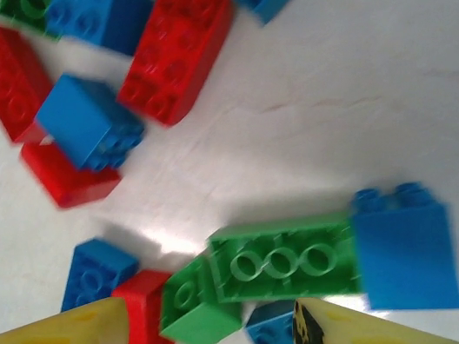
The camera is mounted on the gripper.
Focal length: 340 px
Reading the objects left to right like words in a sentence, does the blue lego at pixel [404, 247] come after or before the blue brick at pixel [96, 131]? After
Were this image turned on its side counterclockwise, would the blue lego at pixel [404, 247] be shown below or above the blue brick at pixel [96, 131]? Above
